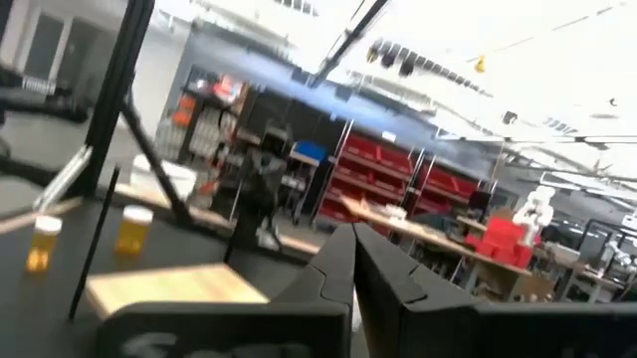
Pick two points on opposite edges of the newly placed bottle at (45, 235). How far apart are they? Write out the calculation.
Physical size ≈ 7.3 cm
Endpoints: (38, 271), (50, 216)
Size in pixels = √((50 - 38)² + (271 - 216)²) = 56 px
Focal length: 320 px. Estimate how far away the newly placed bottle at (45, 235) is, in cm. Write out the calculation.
Distance from the camera = focal length · physical size / size in pixels = 320 · 7.3 / 56 = 41.7 cm
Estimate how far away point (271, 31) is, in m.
4.589
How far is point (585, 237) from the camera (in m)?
4.790
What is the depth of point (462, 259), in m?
3.232
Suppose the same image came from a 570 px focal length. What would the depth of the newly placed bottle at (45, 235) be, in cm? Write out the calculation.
Distance from the camera = focal length · physical size / size in pixels = 570 · 7.3 / 56 = 74.3 cm
